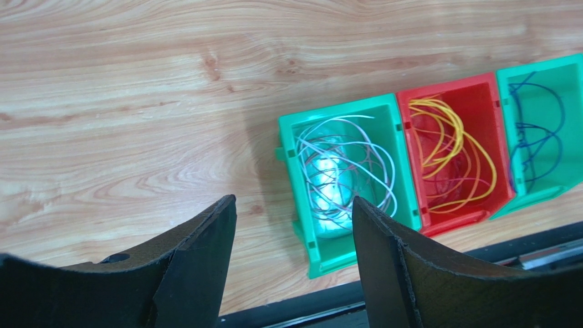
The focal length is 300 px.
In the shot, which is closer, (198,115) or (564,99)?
(198,115)

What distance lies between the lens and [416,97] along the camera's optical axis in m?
0.295

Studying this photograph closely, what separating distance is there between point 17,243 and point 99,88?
17.9 cm

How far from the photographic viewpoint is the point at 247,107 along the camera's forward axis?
1.117 feet

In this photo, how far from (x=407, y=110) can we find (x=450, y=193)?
164 millimetres

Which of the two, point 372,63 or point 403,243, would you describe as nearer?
point 403,243

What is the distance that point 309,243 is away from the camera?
0.280 meters

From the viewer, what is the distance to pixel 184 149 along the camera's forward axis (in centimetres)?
32.8

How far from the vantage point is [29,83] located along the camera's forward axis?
0.296 m

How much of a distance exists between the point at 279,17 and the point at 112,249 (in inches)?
12.59

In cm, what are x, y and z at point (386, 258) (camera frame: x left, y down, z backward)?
(-2.9, 2.9, -9.3)

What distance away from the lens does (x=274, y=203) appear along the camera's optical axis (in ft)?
1.153

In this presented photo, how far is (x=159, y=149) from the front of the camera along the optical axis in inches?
12.72

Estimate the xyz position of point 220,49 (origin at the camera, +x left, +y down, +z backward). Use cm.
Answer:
(8.4, -13.2, -33.2)

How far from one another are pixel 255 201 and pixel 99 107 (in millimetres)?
194

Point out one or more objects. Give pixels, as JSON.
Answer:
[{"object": "white cables", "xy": [342, 174]}, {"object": "dark cables", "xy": [540, 130]}, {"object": "orange cables", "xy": [452, 147]}]

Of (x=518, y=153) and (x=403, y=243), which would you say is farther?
(x=518, y=153)

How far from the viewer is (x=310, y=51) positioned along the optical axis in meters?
0.352
